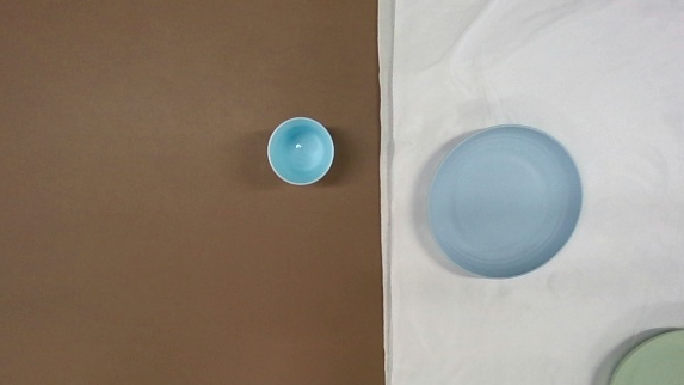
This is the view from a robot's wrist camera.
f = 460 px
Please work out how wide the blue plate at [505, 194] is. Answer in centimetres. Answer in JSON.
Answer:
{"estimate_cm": 19.3}
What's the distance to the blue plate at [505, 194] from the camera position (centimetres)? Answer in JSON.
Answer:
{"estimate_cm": 60.8}
